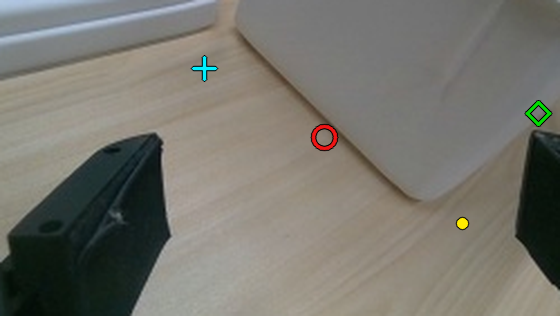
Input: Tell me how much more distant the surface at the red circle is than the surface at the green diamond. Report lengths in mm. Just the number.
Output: 52
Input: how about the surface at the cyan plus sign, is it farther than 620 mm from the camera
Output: no
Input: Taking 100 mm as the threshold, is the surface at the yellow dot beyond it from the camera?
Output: yes
